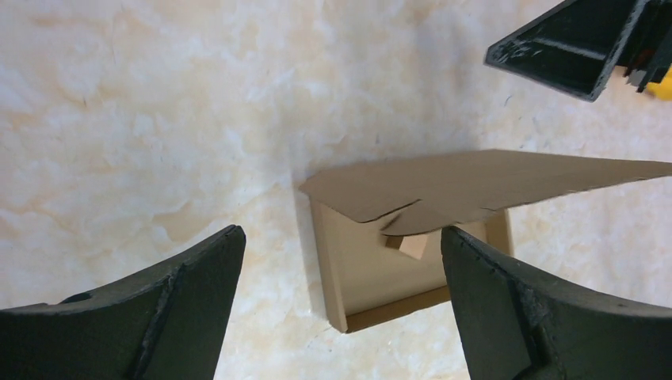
From the surface at <75, 118> to the surface at <127, 305> it is 23.8 centimeters.
Comparing the surface at <578, 279> with the surface at <127, 305>, the nearer to the camera is the surface at <127, 305>.
Comparing the surface at <75, 118> and the surface at <416, 241>, the smaller distance from the camera belongs to the surface at <75, 118>.
